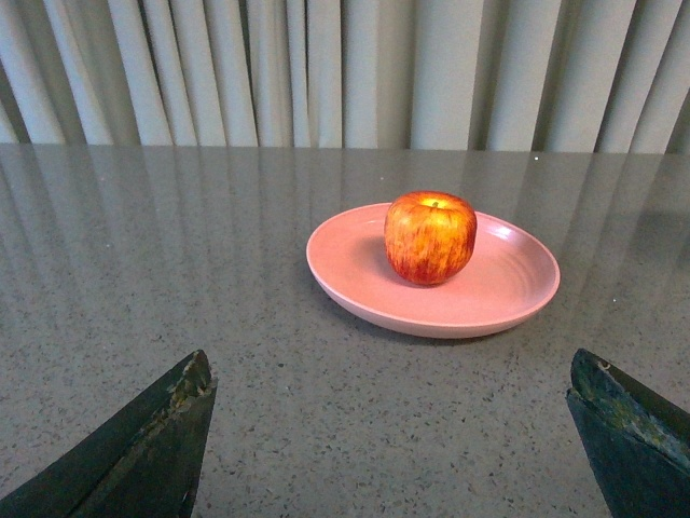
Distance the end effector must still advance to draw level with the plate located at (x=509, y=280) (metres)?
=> Around 0.215 m.
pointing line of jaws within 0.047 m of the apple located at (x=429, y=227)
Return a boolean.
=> False
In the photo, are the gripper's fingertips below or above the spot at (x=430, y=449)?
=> Above.
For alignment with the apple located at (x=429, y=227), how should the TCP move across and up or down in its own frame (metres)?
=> 0.051 m right and 0.058 m down.
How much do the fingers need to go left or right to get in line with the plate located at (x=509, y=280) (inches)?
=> 4.9 in right.
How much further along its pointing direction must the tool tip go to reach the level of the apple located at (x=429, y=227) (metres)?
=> Around 0.196 m.
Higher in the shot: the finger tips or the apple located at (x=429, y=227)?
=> The apple located at (x=429, y=227).
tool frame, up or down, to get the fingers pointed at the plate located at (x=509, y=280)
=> Down.
